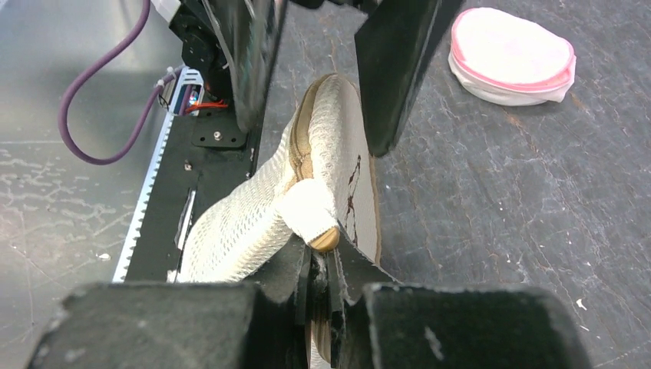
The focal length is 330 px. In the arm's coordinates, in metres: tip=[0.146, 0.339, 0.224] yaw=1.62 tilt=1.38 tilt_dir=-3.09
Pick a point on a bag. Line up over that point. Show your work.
Bag: pixel (511, 61)
Where the gripper would land: (320, 222)
Offset right in the image ~ 0.251 m
Offset up in the image ~ 0.298 m
Image right, in the arm's axes = (cos(yaw), sin(yaw)) = (cos(1.62), sin(1.62)) = (-0.049, 0.999)
Image up, in the arm's axes = (-sin(yaw), cos(yaw)) = (-0.999, -0.049)
Move = offset right * image right + offset up * image up = 0.251 * (-0.049, 0.999) + 0.298 * (-0.999, -0.049) = (-0.310, 0.236) m
New position = tip + move = (0.146, 0.339) + (-0.310, 0.236) = (-0.164, 0.575) m
Distance to move = sqrt((-0.310)**2 + 0.236**2) = 0.390 m
Lined up before the move (within 0.02 m)? 0.390 >= 0.02, so no
